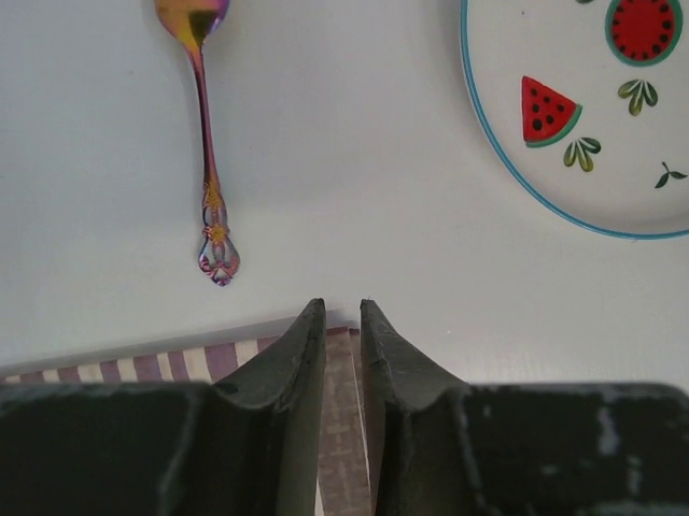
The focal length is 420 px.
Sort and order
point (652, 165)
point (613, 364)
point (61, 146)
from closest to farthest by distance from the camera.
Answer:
point (61, 146) → point (652, 165) → point (613, 364)

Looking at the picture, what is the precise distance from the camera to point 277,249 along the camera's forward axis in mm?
214

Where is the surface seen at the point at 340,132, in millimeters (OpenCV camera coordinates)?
(-4, -63, 209)

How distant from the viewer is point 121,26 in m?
0.19

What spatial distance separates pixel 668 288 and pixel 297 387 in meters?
0.25

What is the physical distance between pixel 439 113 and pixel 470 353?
0.13 meters

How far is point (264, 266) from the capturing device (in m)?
0.21

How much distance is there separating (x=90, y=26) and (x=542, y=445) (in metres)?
0.24

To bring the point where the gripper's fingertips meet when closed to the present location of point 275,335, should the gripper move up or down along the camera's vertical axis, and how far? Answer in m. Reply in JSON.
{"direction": "down", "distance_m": 0.022}

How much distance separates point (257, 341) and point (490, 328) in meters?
0.13

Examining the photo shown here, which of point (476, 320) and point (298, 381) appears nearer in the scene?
point (298, 381)

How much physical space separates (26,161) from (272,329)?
143 mm

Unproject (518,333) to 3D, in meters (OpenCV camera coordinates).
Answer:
(0.095, 0.042, 0.232)

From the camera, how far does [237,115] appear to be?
204 millimetres

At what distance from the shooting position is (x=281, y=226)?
21.3 cm

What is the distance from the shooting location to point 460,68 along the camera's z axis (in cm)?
21.1

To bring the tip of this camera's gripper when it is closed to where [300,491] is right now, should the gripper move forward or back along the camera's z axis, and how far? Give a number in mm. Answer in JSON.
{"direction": "back", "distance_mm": 75}

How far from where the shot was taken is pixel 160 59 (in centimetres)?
19.7

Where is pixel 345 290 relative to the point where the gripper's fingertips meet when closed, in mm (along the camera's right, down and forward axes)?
(1, -2, 71)

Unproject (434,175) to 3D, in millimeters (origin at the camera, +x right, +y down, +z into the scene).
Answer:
(45, -43, 217)

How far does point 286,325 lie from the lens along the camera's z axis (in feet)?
0.72

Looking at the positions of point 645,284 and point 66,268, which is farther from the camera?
point 645,284

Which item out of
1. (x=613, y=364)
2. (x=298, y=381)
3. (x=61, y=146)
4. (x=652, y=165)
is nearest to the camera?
(x=298, y=381)

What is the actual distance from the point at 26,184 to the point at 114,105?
57 millimetres

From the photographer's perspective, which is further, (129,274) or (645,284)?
(645,284)

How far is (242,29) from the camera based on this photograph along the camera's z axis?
7.84 inches

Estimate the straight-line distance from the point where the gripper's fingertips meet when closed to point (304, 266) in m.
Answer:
0.07
